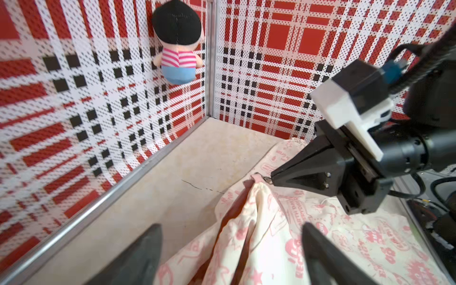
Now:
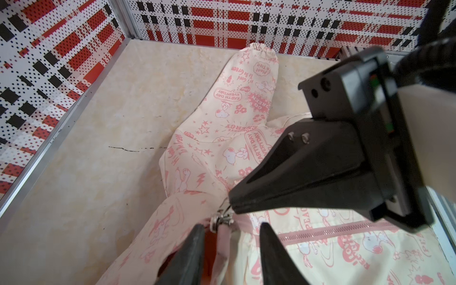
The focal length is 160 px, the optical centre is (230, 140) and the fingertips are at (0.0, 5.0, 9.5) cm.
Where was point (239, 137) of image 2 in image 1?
[282, 202]
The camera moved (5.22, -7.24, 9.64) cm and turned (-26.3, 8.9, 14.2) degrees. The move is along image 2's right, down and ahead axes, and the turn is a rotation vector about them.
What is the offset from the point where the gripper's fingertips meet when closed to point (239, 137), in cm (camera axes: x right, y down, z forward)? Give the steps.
In image 1: (282, 202)
Lens distortion: small, but non-square pixels can throw off triangulation
Depth ≈ 33.8 cm
Right of the camera ≈ 2.0 cm
Down from the camera ≈ -0.8 cm
Offset = (right, down, depth) - fingertips = (2.0, -0.8, 33.8) - (0.0, 5.0, 9.5) = (2.0, -5.8, 24.3) cm
Between the fingers? no
